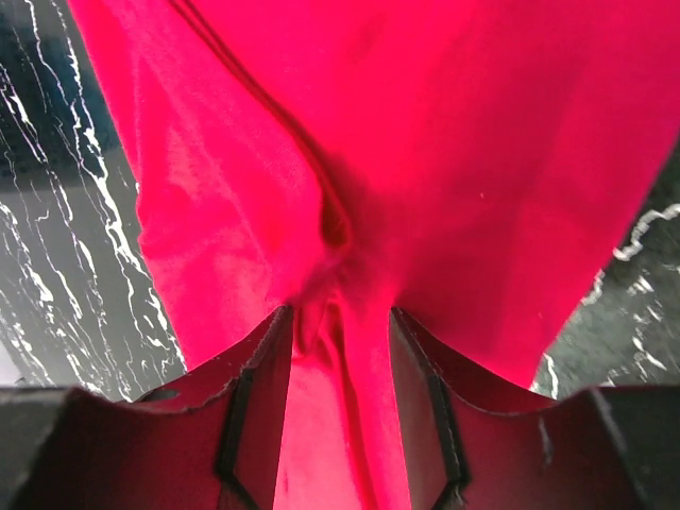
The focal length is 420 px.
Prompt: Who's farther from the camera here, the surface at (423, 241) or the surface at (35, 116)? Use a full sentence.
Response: Comparing how far the surface at (423, 241) and the surface at (35, 116) are from the camera, the farther is the surface at (35, 116).

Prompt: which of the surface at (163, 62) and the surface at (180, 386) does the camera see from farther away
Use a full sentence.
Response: Checking the surface at (163, 62) against the surface at (180, 386), the farther from the camera turns out to be the surface at (163, 62).

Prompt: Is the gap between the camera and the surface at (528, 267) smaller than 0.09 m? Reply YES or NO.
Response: NO

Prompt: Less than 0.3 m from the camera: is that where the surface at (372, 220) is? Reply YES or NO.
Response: YES

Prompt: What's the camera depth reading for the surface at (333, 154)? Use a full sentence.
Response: The camera depth at the surface at (333, 154) is 0.135 m.

